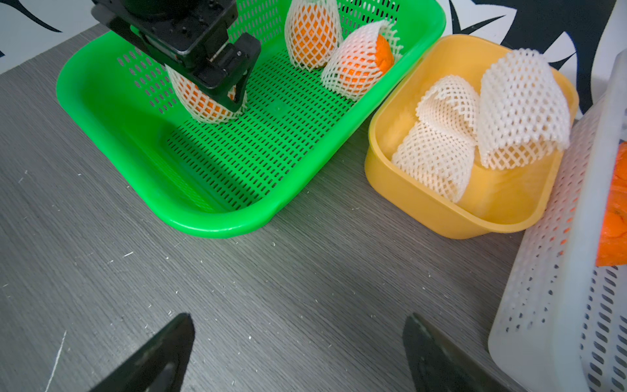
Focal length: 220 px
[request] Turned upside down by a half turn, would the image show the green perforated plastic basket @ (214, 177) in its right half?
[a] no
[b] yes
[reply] [b] yes
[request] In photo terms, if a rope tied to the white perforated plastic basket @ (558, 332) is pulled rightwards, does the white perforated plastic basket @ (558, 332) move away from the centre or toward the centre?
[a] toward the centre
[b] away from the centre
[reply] [b] away from the centre
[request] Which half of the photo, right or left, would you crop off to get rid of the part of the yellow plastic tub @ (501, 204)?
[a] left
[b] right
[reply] [b] right
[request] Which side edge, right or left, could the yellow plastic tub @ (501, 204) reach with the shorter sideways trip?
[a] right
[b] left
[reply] [a] right
